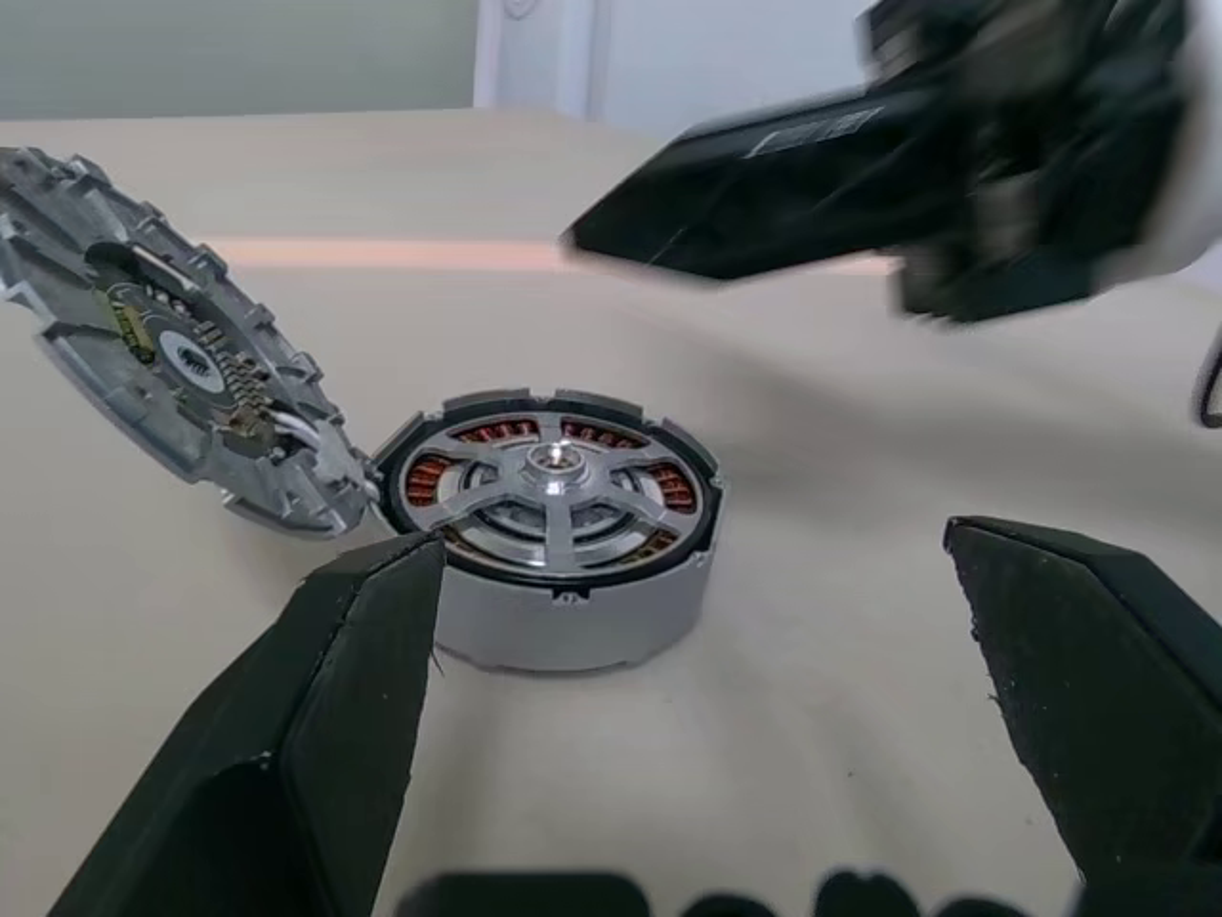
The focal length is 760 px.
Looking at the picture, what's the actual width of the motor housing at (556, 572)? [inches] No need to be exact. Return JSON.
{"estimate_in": 3}
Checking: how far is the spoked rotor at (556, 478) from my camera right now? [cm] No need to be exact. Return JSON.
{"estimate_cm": 17}
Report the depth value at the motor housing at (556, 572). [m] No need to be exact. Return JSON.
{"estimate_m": 0.15}
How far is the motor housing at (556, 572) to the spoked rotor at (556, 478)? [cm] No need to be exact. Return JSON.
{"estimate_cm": 3}
